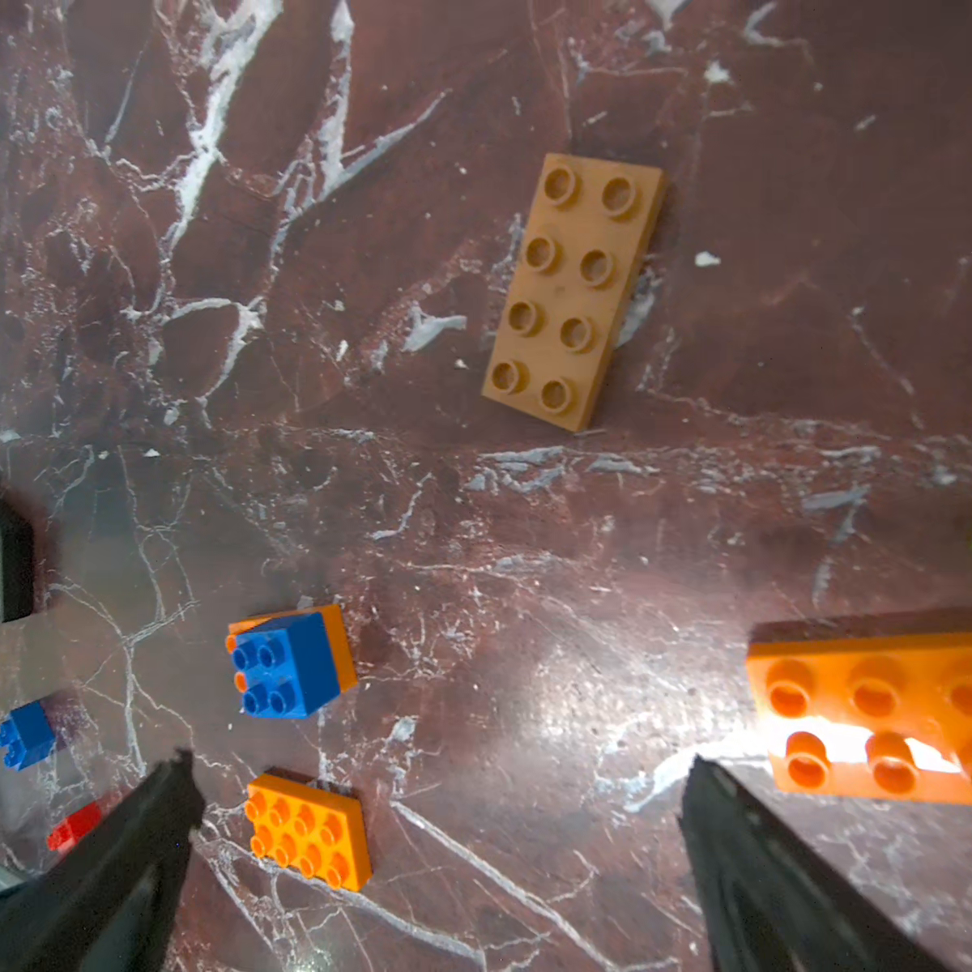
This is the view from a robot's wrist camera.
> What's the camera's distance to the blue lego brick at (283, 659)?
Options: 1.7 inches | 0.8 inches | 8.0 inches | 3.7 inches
8.0 inches
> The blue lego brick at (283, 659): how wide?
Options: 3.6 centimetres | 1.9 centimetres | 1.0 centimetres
3.6 centimetres
